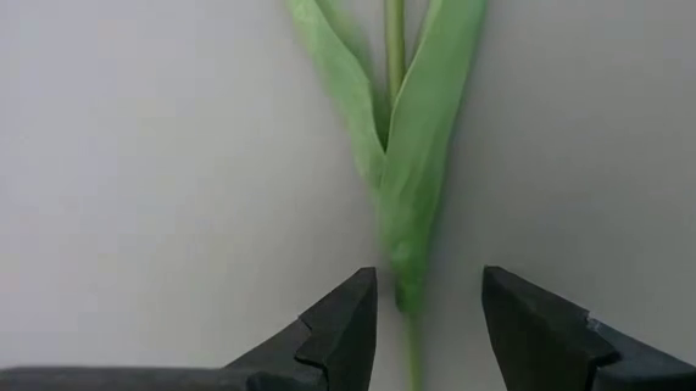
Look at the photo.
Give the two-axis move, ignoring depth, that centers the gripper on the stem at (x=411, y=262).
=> Left: 0.005 m, up: 0.009 m
